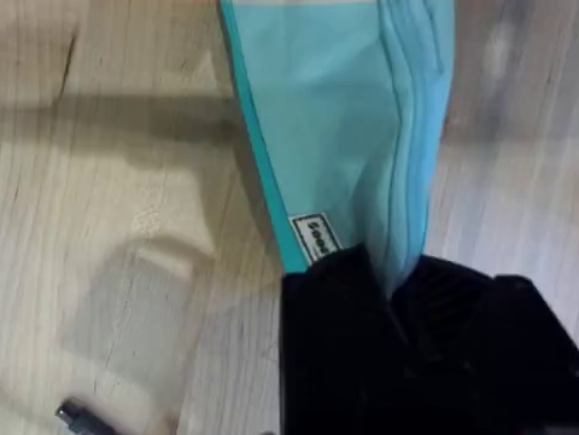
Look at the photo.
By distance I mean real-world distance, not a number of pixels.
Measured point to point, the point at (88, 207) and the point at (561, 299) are 11.9in apart.
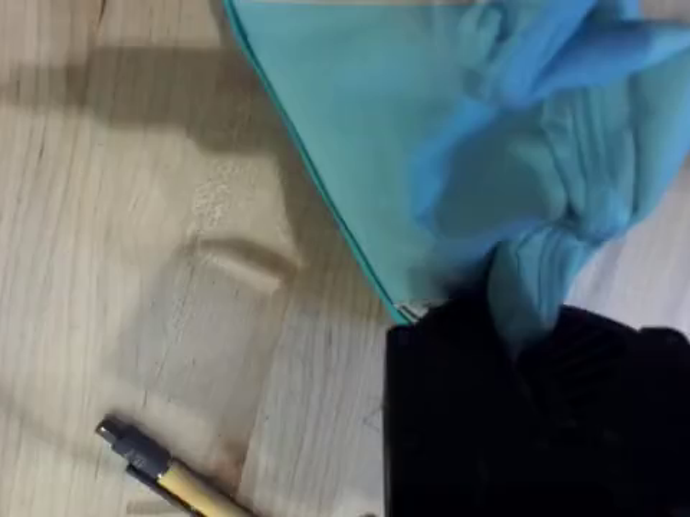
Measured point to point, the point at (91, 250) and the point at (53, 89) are 2.5in apart.
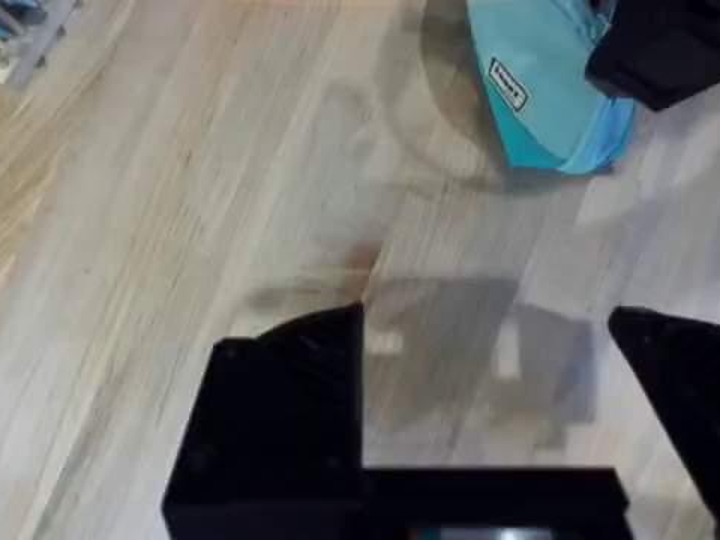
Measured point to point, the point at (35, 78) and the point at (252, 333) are 9.4in apart.
